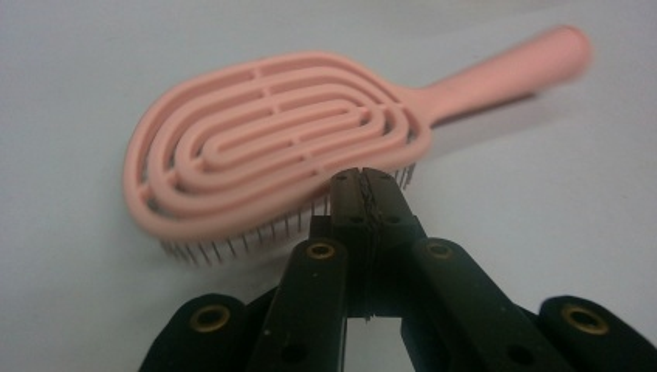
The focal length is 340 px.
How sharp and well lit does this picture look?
The picture is a bit soft and grainy, with dull, muted lighting.
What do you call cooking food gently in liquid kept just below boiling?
Simmering
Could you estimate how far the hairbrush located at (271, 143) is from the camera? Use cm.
That's 12 centimeters.
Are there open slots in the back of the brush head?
Yes, the back of the brush head has curved open slots.
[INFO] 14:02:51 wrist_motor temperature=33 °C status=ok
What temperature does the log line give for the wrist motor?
33 °C
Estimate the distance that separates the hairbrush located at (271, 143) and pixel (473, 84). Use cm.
Roughly 11 centimeters.
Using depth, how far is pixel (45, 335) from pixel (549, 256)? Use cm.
That's roughly 19 centimeters.
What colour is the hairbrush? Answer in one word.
Pink
